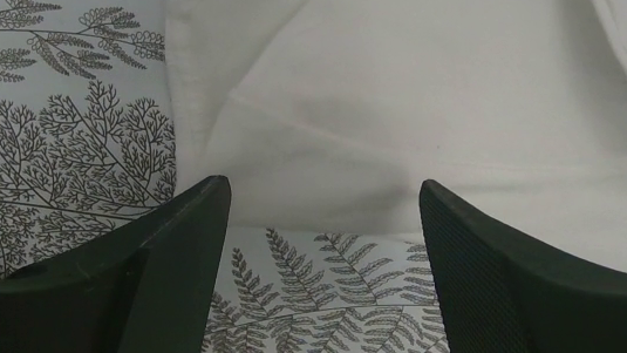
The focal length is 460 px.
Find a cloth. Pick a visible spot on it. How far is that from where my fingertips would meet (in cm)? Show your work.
Where the fingertips would meet: at (320, 190), depth ≈ 14.9 cm
Cloth: at (449, 59), depth ≈ 17.2 cm
Forward = object depth - fingertip depth = 17.2 - 14.9 = 2.3 cm
Right of the fingertips ≈ 4.8 cm
Down from the fingertips ≈ -4.6 cm
Total distance = √(forward² + right² + down²) = √(2.3² + 4.8² + (-4.6)²) = 7.0 cm
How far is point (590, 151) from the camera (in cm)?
18.4
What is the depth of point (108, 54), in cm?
16.4
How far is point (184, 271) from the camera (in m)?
0.11
